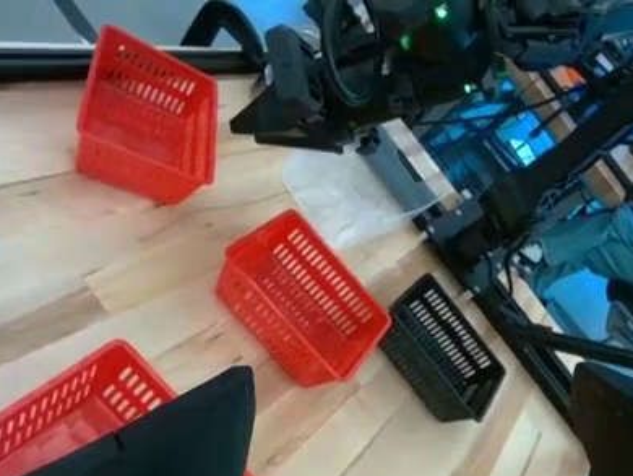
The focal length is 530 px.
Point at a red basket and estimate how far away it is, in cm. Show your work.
Location: (150, 103)
Edge pixels: (84, 96), (214, 141)
Size in pixels = √((214 − 84)² + (141 − 96)²) = 138 px
Real size ≈ 13.1 cm
Distance from the camera = focal length × real size ÷ size in pixels = 530 × 13.1 ÷ 138 = 50.3 cm
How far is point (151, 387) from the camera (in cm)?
34.6
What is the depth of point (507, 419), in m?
0.691
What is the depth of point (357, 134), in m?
0.453
